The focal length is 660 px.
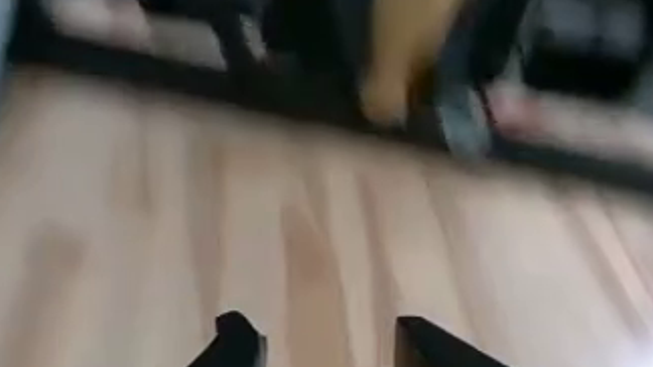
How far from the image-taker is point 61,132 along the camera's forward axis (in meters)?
0.503

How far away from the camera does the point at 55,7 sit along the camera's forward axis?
62.5cm

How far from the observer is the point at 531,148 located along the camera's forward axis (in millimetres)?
686

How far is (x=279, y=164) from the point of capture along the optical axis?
56.2 centimetres

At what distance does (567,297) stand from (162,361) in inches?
13.31

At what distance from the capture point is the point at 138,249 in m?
0.432

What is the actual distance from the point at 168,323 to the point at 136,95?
257mm

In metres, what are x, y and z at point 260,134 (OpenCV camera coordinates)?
(-0.060, -0.043, 0.590)

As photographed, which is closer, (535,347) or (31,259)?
(31,259)

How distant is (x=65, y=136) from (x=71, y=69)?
0.281ft

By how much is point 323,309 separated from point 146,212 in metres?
0.144

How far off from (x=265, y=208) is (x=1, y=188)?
190 mm

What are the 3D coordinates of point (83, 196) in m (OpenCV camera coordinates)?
(-0.172, 0.009, 0.454)

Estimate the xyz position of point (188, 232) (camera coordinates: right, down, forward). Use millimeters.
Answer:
(-99, 35, 461)

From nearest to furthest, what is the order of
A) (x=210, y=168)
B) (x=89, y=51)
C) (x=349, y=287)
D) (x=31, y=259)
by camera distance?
(x=31, y=259), (x=349, y=287), (x=210, y=168), (x=89, y=51)

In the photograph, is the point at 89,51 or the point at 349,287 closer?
the point at 349,287

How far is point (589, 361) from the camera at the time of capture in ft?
1.594

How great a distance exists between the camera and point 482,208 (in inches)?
23.89

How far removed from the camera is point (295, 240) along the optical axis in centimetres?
49.0

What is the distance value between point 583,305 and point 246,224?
28.2 centimetres

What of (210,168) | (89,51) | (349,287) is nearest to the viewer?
(349,287)

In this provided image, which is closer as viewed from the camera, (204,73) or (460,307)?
(460,307)

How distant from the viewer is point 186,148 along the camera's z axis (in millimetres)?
538
